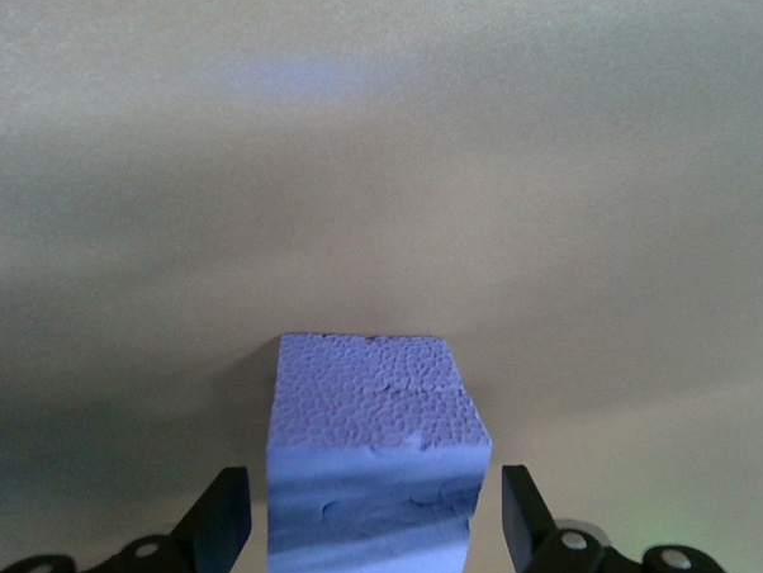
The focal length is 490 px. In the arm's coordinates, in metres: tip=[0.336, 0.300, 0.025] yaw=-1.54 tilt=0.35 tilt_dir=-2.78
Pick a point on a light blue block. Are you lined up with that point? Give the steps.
Light blue block: at (382, 448)
Spot straight below the gripper: (376, 477)
Offset right in the image ≈ 0.000 m
Offset up in the image ≈ 0.037 m
Image right, in the arm's axes = (cos(yaw), sin(yaw)) = (cos(-1.54), sin(-1.54)) = (0.031, -1.000)
Image up, in the arm's axes = (-sin(yaw), cos(yaw)) = (1.000, 0.031)
Move = offset right * image right + offset up * image up = 0.000 * (0.031, -1.000) + 0.037 * (1.000, 0.031) = (0.037, 0.001) m
New position = tip + move = (0.336, 0.300) + (0.037, 0.001) = (0.373, 0.301) m
Length of the move = sqrt(0.037^2 + 0.001^2) = 0.037 m
Lined up (within 0.02 m)? 0.037 >= 0.02, so no
